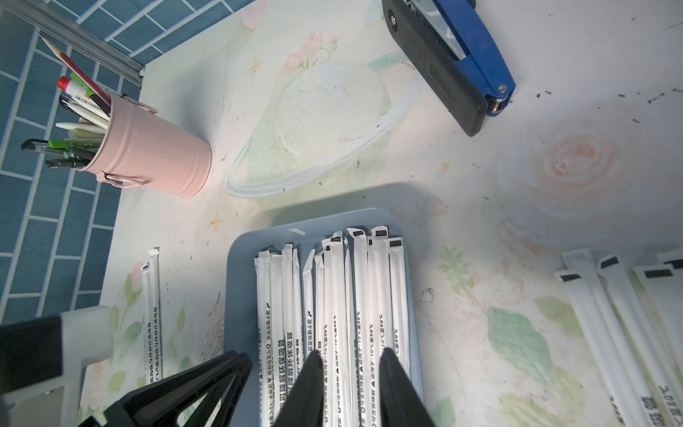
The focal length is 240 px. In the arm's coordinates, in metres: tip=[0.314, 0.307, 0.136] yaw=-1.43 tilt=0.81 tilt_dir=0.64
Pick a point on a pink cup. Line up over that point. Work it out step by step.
Pink cup: at (153, 154)
Where the gripper would land: (408, 318)
Error right in the picture ≈ -0.289 m
Error up in the picture ≈ 0.165 m
Picture right, in the arm's axes = (cos(yaw), sin(yaw)) = (cos(-1.43), sin(-1.43)) = (0.140, -0.990)
Picture up, in the arm's axes = (-sin(yaw), cos(yaw)) = (0.990, 0.140)
Move = error right * picture right + error up * picture up = -0.289 * (0.140, -0.990) + 0.165 * (0.990, 0.140) = (0.123, 0.309) m
Goal = tip + move = (0.314, 0.307) + (0.123, 0.309) = (0.437, 0.616) m
Distance to move = sqrt(0.123^2 + 0.309^2) = 0.333 m
Lined up before the move (within 0.02 m)? 0.333 >= 0.02, so no
